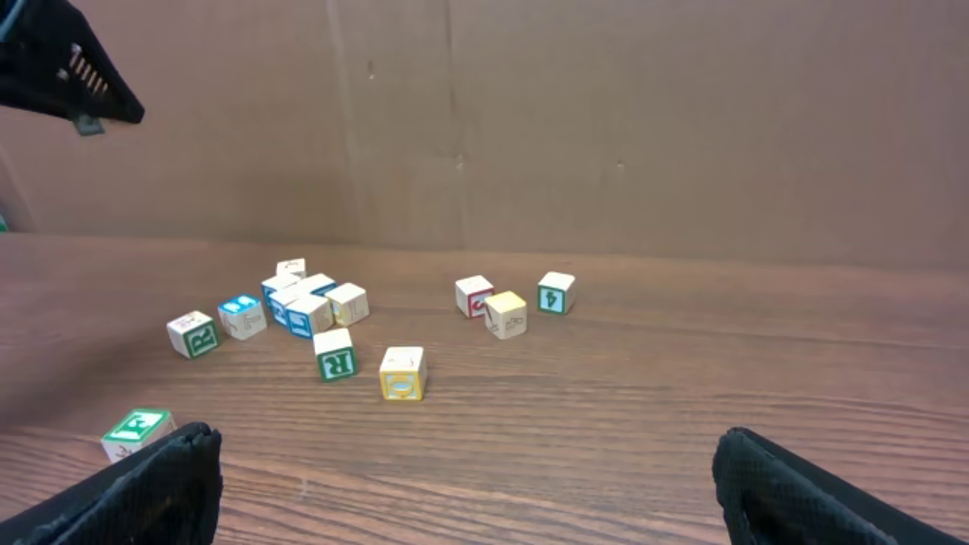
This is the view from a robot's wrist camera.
**Hey, the gripper's getting a bit close to the yellow cube at pixel column 506, row 309 — which way should it scoot sideways to back off?**
left

**Would the white cube at pixel column 473, row 288 remain out of reach after the fingertips travel 30 cm straight toward it? Return a boolean.**
true

